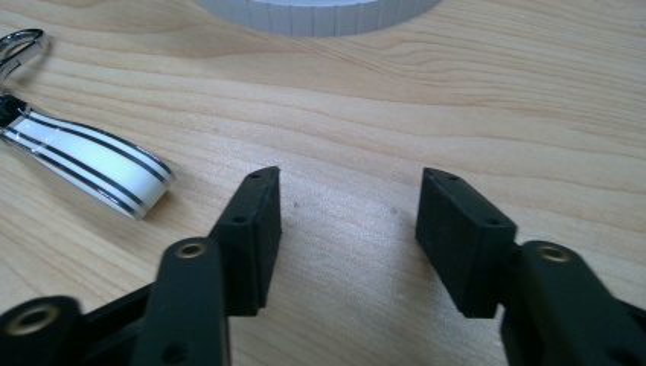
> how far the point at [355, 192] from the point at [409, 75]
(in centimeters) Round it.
Straight line: 6 cm.
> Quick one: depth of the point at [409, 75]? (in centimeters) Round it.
Approximately 14 cm.
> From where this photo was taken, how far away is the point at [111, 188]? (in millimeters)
I'd estimate 96 mm.
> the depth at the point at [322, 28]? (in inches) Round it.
Roughly 6 in.
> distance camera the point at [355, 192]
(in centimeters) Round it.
Roughly 12 cm from the viewpoint.
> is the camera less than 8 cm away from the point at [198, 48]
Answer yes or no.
No.
